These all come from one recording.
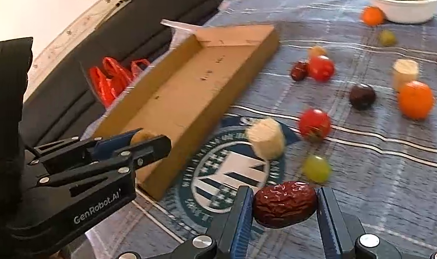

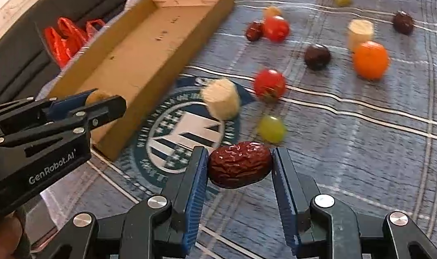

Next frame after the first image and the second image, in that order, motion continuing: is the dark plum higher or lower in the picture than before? Higher
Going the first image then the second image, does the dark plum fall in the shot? No
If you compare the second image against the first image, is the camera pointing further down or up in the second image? Down
